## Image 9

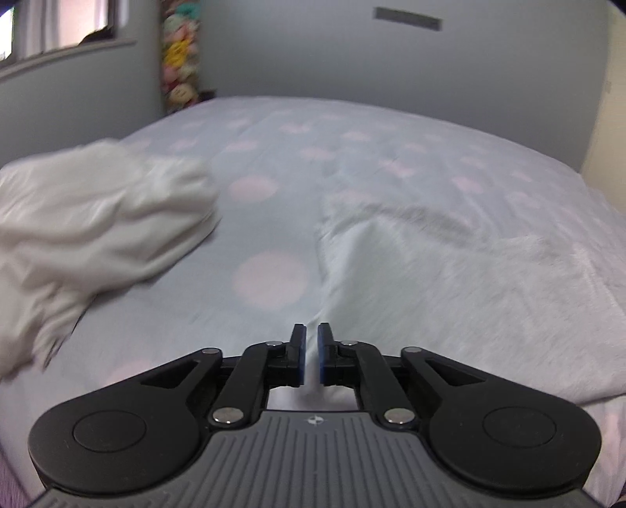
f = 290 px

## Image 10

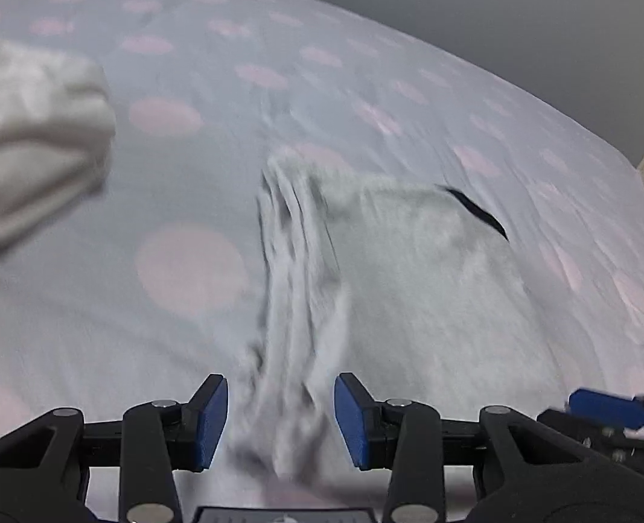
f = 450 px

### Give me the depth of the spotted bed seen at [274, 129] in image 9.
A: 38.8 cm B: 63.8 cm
B

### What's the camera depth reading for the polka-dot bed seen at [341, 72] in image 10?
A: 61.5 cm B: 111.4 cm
A

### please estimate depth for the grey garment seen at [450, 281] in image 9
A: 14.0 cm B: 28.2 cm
B

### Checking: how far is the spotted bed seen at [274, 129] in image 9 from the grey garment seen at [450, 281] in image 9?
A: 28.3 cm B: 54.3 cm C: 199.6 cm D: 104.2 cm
B

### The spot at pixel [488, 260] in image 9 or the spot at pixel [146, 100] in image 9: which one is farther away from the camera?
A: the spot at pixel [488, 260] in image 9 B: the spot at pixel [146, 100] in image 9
B

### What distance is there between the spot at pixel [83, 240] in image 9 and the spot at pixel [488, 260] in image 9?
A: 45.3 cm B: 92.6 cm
A

